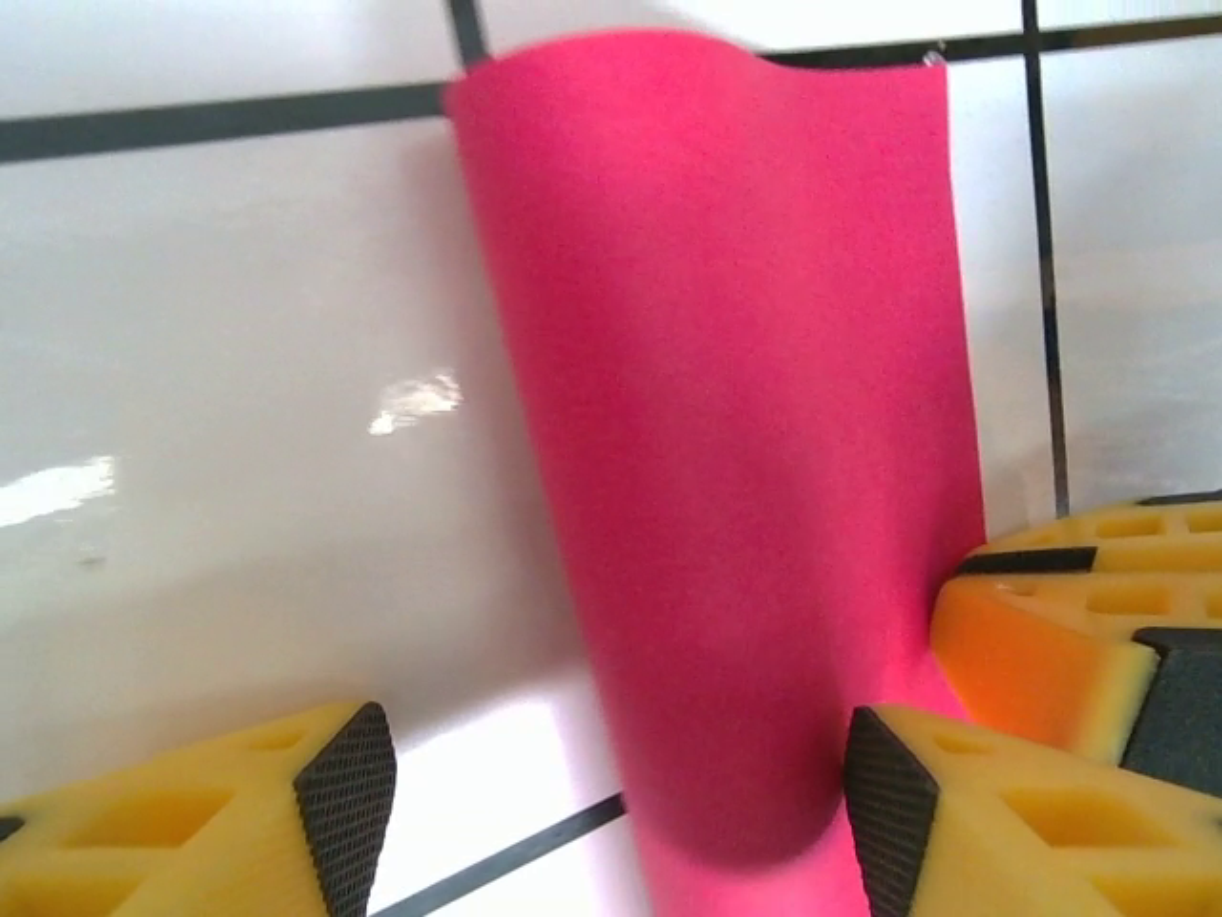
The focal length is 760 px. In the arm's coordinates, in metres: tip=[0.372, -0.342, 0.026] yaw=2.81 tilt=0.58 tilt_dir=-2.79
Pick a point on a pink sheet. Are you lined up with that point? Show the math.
Pink sheet: at (718, 228)
Going straight down, the gripper lands at: (600, 721)
Offset right in the image ≈ 0.014 m
Offset up in the image ≈ 0.063 m
Image right, in the arm's axes = (cos(yaw), sin(yaw)) = (cos(2.81), sin(2.81)) = (-0.946, 0.326)
Image up, in the arm's axes = (-sin(yaw), cos(yaw)) = (-0.326, -0.946)
Move = offset right * image right + offset up * image up = 0.014 * (-0.946, 0.326) + 0.063 * (-0.326, -0.946) = (-0.034, -0.055) m
Target = tip + move = (0.372, -0.342) + (-0.034, -0.055) = (0.338, -0.397) m
Length of the move = sqrt((-0.034)^2 + (-0.055)^2) = 0.065 m
Lined up (within 0.02 m)? 0.065 >= 0.02, so no
